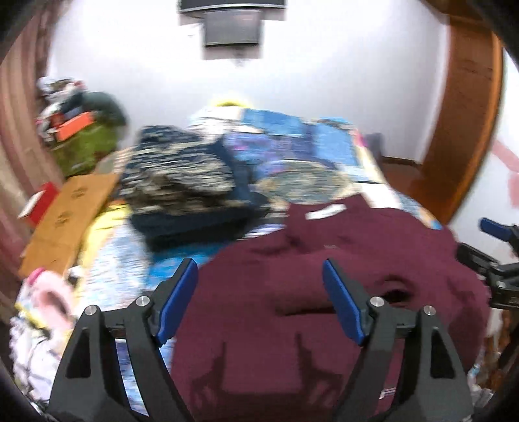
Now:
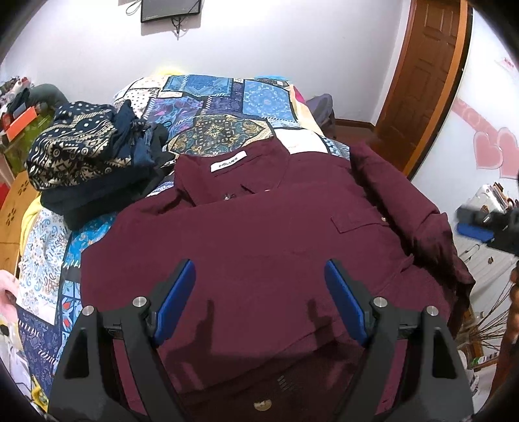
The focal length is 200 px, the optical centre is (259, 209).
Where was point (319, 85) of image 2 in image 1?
[367, 122]
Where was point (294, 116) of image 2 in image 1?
[360, 162]
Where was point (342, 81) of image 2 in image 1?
[391, 119]
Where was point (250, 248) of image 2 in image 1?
hidden
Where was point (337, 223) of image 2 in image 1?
[415, 272]
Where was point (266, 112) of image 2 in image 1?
[337, 157]
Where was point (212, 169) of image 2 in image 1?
[311, 217]
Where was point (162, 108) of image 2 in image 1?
[240, 143]
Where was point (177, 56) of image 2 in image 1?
[238, 85]
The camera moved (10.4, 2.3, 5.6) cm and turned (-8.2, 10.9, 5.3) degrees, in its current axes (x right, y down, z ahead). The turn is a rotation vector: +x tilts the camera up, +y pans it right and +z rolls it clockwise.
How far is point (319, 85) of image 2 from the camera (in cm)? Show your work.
Same point in image 1: (367, 122)
Lens distortion: too large to triangulate
Estimated depth ≈ 148.7 cm
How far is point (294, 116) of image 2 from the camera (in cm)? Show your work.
Same point in image 1: (360, 162)
Lens distortion: too large to triangulate
Estimated depth ≈ 68.6 cm
